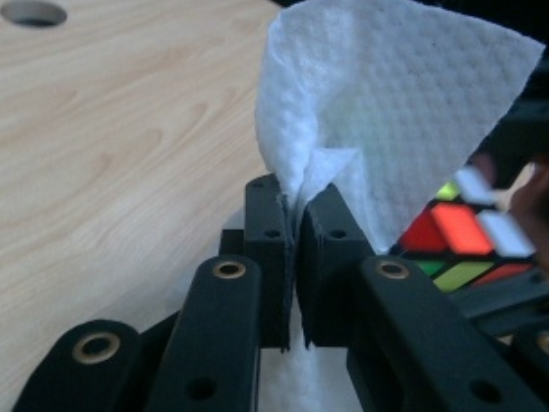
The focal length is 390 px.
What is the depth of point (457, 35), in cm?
8.8
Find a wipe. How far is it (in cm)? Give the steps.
Location: (392, 80)
Edges: (262, 63), (470, 152)
Size in pixels = √((470 - 262)² + (152 - 63)²) = 226 px
True size ≈ 5.6 cm
Distance = focal length · true size / size in pixels = 390 · 5.6 / 226 = 9.7 cm
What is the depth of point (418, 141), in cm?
9.8
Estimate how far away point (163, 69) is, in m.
0.315
